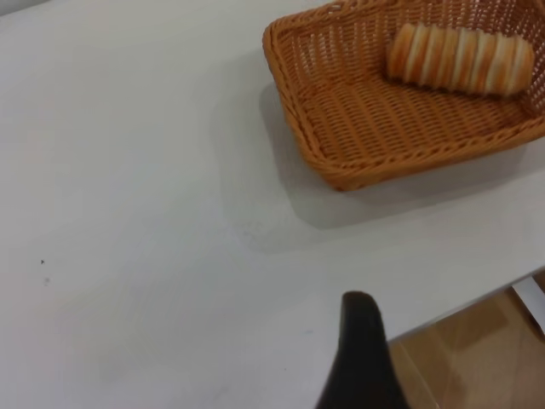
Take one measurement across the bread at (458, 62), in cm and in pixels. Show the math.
Physical size: about 6.4 cm
Opposite edges: (455, 90), (464, 27)
Size in the image = sqrt((464 - 455)^2 + (90 - 27)^2) = 64 px
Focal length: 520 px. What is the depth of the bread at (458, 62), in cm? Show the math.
Distance from the camera = focal length * physical size / size in the image = 520 * 6.4 / 64 = 52.0 cm
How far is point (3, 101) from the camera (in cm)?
60.5
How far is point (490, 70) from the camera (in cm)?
53.8
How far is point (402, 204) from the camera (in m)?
0.531
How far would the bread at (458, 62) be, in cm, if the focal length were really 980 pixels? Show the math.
Distance from the camera = focal length * physical size / size in the image = 980 * 6.4 / 64 = 98.0 cm
